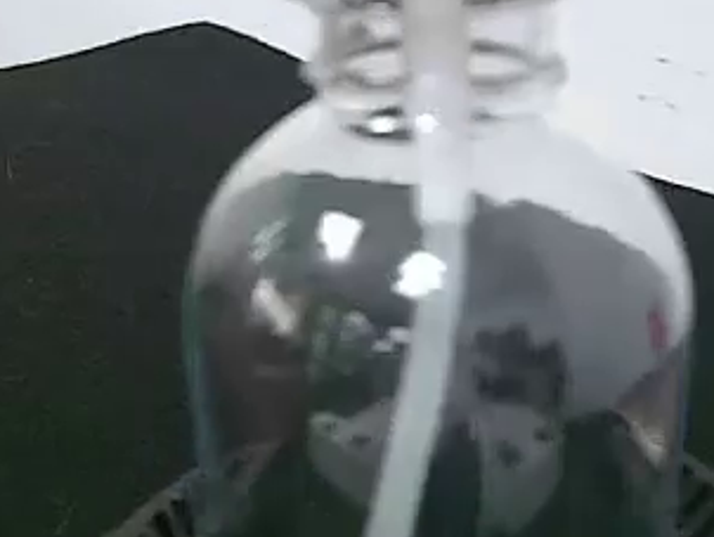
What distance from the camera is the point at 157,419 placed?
8.38 inches

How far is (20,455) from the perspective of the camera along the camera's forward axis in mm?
199

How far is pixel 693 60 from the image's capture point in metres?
0.35

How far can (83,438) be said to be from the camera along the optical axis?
0.20 m

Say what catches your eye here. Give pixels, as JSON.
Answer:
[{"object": "capped bottle", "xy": [431, 429]}]
